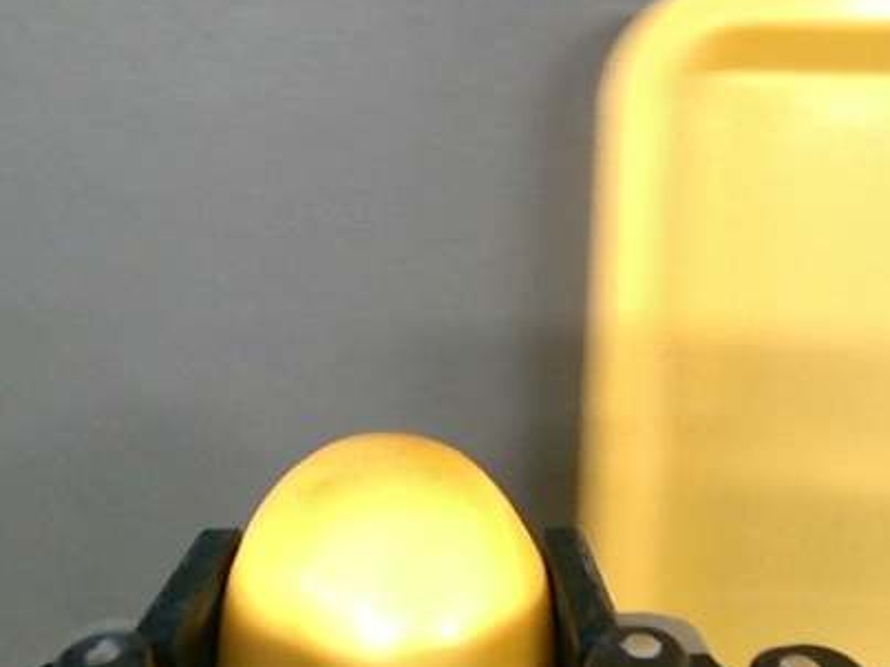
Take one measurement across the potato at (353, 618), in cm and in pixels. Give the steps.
Physical size ≈ 5.2 cm
Edge pixels: (221, 618), (551, 618)
Size in the image = 551 − 221 = 330 px
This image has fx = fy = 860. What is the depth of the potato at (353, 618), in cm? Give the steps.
Depth = focal length × physical size ÷ size in the image = 860 × 5.2 ÷ 330 = 13.6 cm
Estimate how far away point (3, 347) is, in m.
0.28
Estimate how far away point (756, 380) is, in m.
0.28
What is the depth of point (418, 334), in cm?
28.2
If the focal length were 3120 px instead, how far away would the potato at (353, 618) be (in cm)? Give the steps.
Depth = focal length × physical size ÷ size in the image = 3120 × 5.2 ÷ 330 = 49.2 cm
